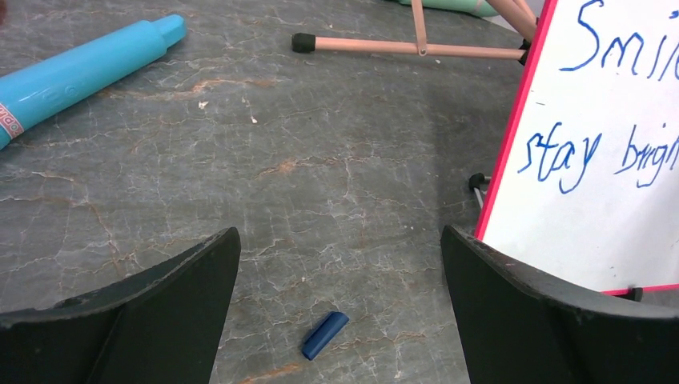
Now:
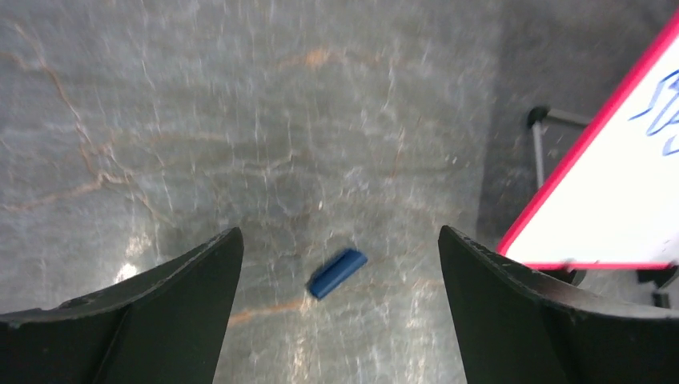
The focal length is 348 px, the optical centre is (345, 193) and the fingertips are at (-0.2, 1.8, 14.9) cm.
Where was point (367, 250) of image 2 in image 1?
[348, 311]
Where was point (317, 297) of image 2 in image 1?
[309, 357]
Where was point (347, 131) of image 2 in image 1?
[318, 217]
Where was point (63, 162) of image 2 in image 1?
[99, 270]
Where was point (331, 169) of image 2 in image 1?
[308, 248]
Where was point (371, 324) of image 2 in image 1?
[362, 378]
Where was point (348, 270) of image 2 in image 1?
[333, 329]
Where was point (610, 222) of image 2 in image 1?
[549, 255]
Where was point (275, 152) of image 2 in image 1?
[261, 241]
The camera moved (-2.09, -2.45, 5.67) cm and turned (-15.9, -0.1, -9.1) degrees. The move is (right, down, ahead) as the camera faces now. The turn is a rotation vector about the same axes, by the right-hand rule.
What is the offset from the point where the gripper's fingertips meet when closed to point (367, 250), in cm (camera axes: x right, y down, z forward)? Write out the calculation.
Same point in image 1: (348, 311)
Lens distortion: small
With the camera's turn undone = (348, 311) rotated by (15.9, 0.1, 9.1) degrees = (338, 210)
Shift in y = 210 - 250 = -40 px
Pixels from centre = 210 - 193 = 17 px
Depth = (focal length * move down - pixels from centre * move ahead) / shift = (348 * (-2.45) - 17 * 5.67) / (-40) = (-852.6 - 96.39) / (-40) = -948.99 / (-40) = 23.7 cm
Right of the camera = (x - centre x) * depth / focal length = (367 - 345) * 23.7 / 348 = 1.5 cm
Down from the camera = (y - centre y) * depth / focal length = (250 - 193) * 23.7 / 348 = 3.9 cm
From the fingertips = (right, down, depth) - fingertips = (1.5, 3.9, 23.7) - (-0.2, 1.8, 14.9) = (1.7, 2.1, 8.8) cm
Between the fingers? no
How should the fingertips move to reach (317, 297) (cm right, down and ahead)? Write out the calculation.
Same point in image 1: (309, 357)
Lens distortion: small
With the camera's turn undone = (309, 357) rotated by (15.9, 0.1, 9.1) degrees = (296, 244)
Shift in y = 244 - 297 = -53 px
Pixels from centre = 244 - 193 = 51 px
Depth = (focal length * move down - pixels from centre * move ahead) / shift = (348 * (-2.45) - 51 * 5.67) / (-53) = (-852.6 - 289.17) / (-53) = -1141.77 / (-53) = 21.5 cm
Right of the camera = (x - centre x) * depth / focal length = (317 - 345) * 21.5 / 348 = -1.7 cm
Down from the camera = (y - centre y) * depth / focal length = (297 - 193) * 21.5 / 348 = 6.4 cm
From the fingertips = (right, down, depth) - fingertips = (-1.7, 6.4, 21.5) - (-0.2, 1.8, 14.9) = (-1.5, 4.6, 6.6) cm
Between the fingers? no
